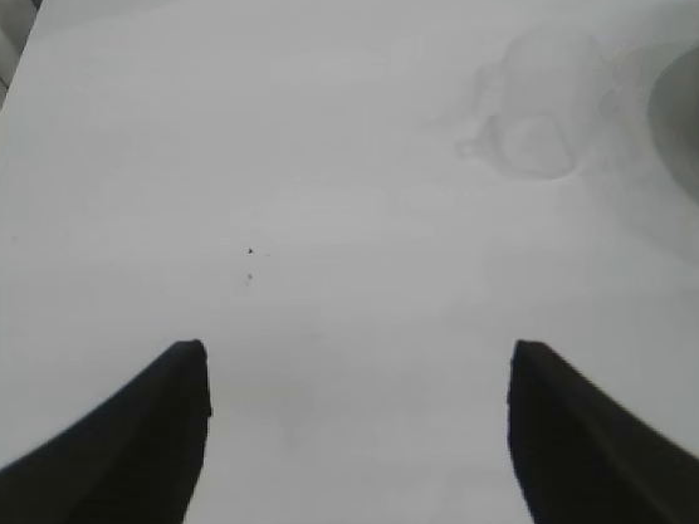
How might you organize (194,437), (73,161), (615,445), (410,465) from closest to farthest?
(615,445)
(194,437)
(410,465)
(73,161)

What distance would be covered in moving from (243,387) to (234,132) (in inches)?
7.67

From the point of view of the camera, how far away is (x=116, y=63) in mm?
516

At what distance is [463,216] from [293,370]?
0.145 m

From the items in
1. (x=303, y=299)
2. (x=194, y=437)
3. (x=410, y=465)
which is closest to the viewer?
(x=194, y=437)

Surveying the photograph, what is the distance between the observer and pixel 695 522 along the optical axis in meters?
0.068

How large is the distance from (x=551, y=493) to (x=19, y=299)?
380mm

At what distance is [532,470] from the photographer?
0.110m

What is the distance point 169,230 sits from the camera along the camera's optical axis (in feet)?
1.388

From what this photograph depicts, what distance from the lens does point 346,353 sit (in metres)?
0.368

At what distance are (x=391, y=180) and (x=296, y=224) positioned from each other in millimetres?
71

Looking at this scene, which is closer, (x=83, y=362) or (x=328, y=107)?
(x=83, y=362)

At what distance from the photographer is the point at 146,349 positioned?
14.88 inches

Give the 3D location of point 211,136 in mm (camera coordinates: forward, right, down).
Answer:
(466, -99, -91)

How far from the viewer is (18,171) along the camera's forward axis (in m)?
0.460

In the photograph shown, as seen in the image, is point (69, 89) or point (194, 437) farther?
point (69, 89)

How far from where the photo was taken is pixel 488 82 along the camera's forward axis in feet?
1.570

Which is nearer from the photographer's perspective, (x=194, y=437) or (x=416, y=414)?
(x=194, y=437)

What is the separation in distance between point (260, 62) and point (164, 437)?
1.470ft

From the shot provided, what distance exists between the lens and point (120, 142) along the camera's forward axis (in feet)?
1.537

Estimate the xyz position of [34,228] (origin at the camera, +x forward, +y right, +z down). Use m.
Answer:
(0.432, -0.207, -0.023)

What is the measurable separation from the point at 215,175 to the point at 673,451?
394mm

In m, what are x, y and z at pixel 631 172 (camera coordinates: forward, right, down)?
(0.424, 0.185, -0.059)
